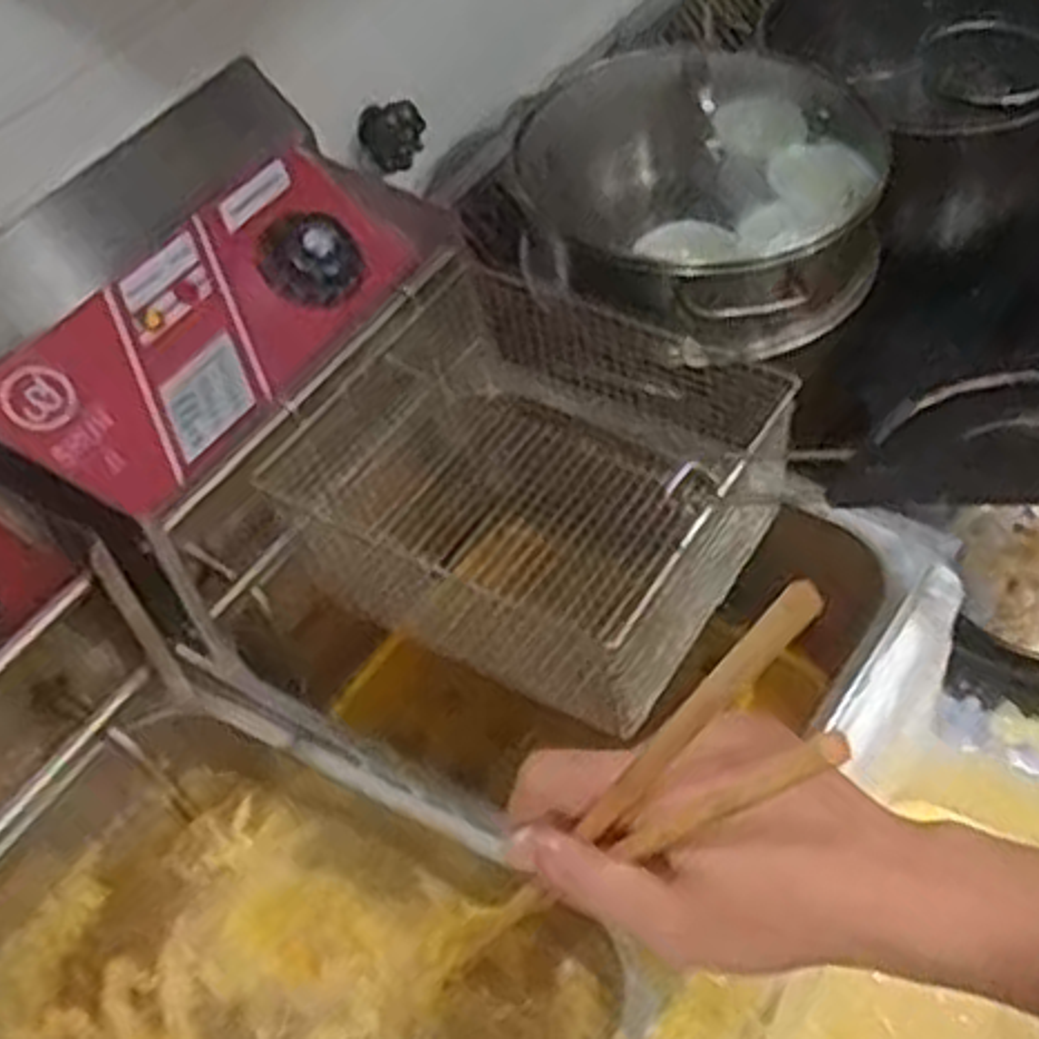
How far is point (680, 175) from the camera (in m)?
0.867
